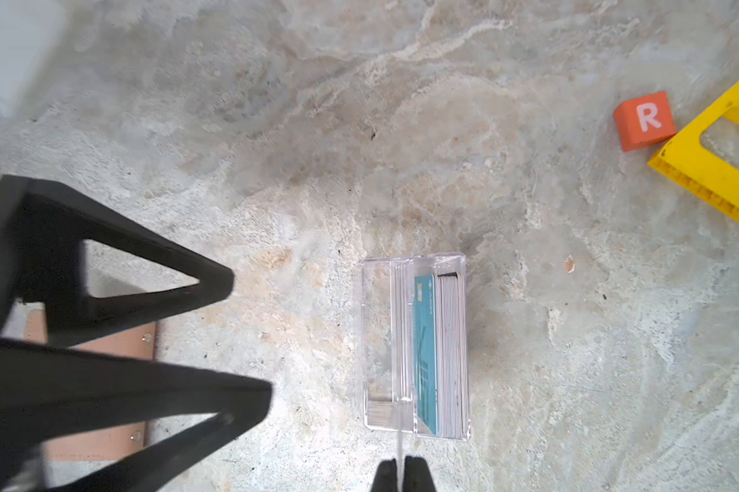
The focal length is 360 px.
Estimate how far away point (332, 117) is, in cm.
30.6
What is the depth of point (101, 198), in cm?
32.8
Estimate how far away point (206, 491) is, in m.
0.300
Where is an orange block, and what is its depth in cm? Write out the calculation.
Location: (644, 122)
Endpoints: (638, 97), (650, 145)
Size in the image = sqrt((650 - 638)^2 + (145 - 97)^2) = 49 px
True size ≈ 3.4 cm
Distance = focal length * true size / size in the image = 360 * 3.4 / 49 = 25.0 cm
